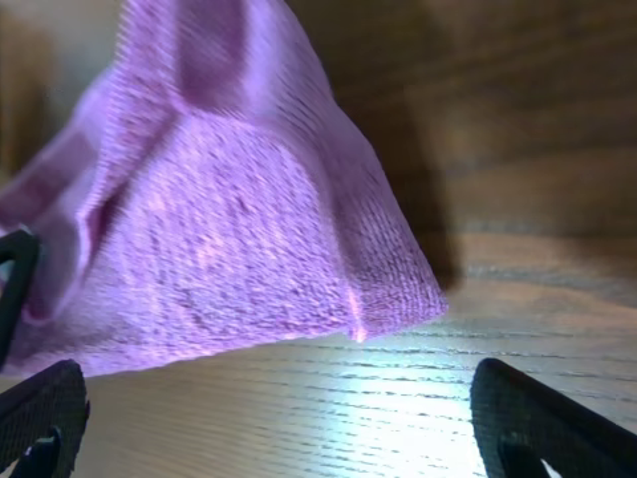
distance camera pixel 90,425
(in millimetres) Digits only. 254
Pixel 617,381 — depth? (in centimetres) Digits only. 13
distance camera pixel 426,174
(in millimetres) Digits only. 149
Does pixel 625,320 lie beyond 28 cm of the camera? no
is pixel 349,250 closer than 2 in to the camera no
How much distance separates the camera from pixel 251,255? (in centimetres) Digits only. 18
